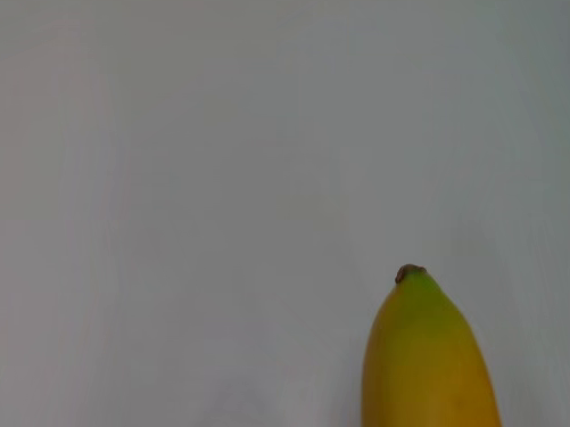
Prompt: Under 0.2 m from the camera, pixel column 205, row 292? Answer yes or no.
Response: No.

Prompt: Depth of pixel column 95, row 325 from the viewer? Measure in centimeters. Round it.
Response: Roughly 28 cm.

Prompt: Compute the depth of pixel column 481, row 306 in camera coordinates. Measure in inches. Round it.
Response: Its depth is about 11 in.

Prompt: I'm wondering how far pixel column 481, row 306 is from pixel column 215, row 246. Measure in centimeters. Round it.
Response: Close to 11 cm.

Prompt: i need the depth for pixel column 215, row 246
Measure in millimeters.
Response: 300 mm from the camera.

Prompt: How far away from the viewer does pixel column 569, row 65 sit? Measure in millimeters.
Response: 350 mm.

